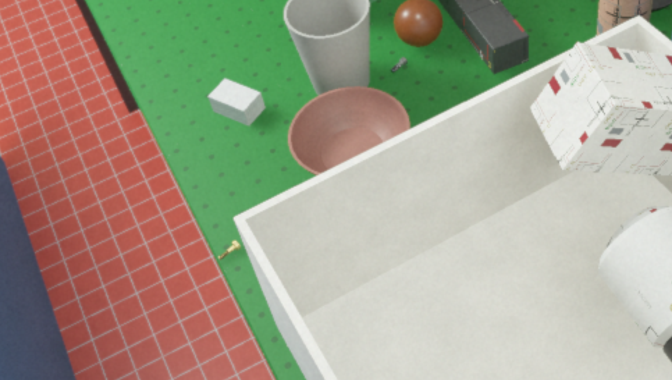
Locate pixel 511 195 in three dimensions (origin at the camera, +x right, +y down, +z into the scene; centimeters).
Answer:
(17.1, 0.6, 87.4)

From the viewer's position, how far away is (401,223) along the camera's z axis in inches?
32.16

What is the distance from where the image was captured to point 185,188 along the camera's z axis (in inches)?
38.12

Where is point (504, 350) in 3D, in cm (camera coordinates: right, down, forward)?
(14.8, 14.0, 79.1)

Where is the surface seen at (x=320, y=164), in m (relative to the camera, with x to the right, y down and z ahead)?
(-0.016, -0.026, 0.950)

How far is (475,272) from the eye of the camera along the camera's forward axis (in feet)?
2.771

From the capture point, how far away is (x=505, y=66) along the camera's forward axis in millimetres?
999

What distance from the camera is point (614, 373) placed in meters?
0.761

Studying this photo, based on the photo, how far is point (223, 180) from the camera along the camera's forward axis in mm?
967

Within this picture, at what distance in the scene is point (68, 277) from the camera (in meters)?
1.885

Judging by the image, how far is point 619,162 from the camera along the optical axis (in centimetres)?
71.7

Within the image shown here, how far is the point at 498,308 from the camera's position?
0.817 meters
